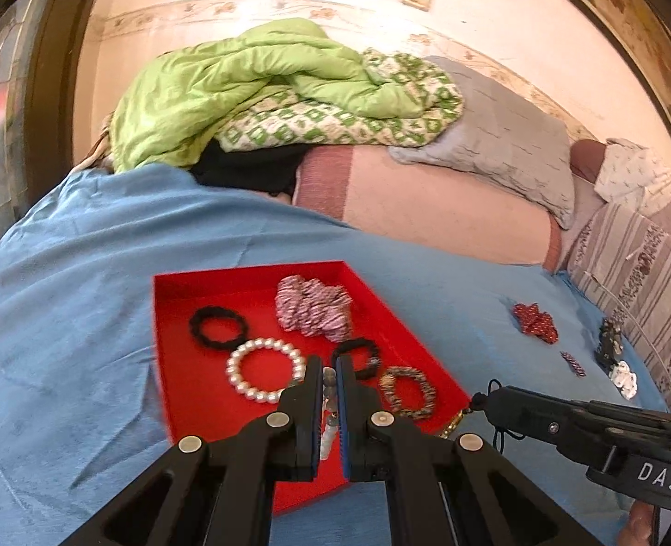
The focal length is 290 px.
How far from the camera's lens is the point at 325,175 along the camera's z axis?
1.915 feet

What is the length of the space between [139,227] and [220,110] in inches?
12.44

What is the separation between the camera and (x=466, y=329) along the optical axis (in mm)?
371

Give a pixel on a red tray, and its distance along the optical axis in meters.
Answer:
(193, 397), 0.188 meters

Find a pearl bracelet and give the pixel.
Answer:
[263,373]

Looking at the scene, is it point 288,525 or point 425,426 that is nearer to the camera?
point 288,525

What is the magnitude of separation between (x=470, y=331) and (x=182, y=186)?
0.56m

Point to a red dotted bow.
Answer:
[536,323]

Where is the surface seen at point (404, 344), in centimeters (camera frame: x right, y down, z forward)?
(7.3, 7.5, 28.7)

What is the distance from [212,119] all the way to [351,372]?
1.957 ft

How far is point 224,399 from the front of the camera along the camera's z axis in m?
0.20

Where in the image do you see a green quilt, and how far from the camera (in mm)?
(249, 91), 519 mm

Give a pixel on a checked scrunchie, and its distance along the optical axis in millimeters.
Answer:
[314,306], 279 millimeters

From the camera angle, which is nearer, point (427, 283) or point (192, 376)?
point (192, 376)

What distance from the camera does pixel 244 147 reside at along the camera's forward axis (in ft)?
1.79

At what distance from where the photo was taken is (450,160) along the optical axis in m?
0.58

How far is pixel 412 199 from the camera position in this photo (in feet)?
1.97

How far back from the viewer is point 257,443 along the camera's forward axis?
0.207 feet

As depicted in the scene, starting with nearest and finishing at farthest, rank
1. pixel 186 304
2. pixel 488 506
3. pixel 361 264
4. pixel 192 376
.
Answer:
pixel 488 506, pixel 192 376, pixel 186 304, pixel 361 264

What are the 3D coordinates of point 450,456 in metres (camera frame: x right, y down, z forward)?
(0.033, 0.050, 0.062)

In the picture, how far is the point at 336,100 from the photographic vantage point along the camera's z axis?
532 mm

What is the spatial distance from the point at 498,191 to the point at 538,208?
0.582 ft

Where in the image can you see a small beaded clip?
(573, 363)
